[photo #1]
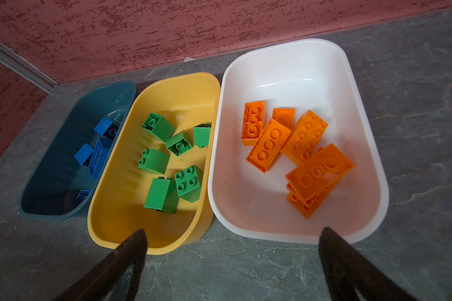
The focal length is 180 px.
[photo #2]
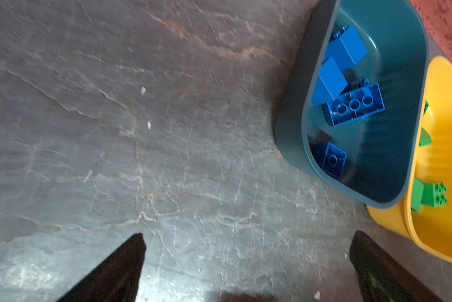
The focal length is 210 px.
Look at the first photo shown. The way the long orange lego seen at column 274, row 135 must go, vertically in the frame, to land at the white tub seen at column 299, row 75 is up.
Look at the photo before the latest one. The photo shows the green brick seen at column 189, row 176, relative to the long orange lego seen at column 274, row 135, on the left.
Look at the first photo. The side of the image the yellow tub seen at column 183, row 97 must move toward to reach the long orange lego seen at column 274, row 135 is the right.
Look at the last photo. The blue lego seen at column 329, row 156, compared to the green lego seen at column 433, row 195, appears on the left side in the image.
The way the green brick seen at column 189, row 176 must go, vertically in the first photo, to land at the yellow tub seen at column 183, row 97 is up.
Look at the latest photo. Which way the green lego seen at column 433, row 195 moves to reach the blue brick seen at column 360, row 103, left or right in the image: left.
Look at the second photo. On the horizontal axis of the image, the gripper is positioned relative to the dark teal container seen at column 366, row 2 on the left.
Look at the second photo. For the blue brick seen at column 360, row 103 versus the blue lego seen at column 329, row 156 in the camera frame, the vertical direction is up.
